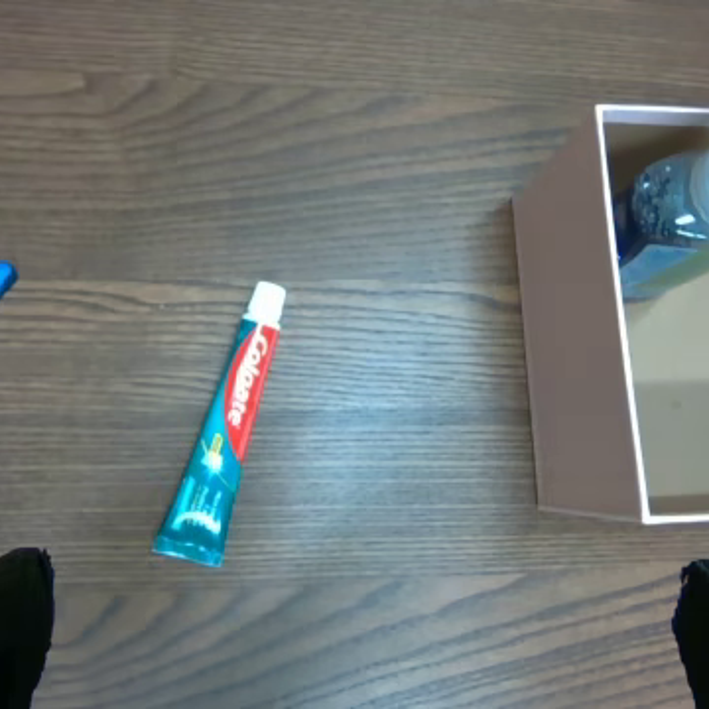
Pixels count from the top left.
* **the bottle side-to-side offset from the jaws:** 5.7 inches to the right
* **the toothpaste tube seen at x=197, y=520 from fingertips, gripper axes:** 3.3 inches to the left / 5.5 inches down / 6.9 inches forward
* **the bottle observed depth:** 10.8 inches
